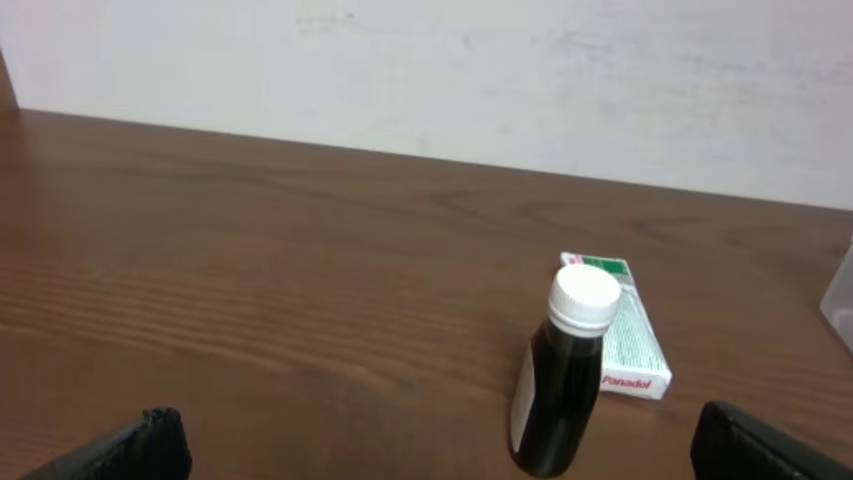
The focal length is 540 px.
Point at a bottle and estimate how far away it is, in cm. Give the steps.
Location: (557, 392)
Edge pixels: (524, 360), (599, 381)
Span in pixels = √((599 − 524)² + (381 − 360)²) = 78 px
True span ≈ 3.6 cm
Distance = focal length × true span ÷ span in pixels = 540 × 3.6 ÷ 78 = 24.9 cm
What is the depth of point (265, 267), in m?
0.42
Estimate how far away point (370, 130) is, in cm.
61.3
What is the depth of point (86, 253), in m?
0.41
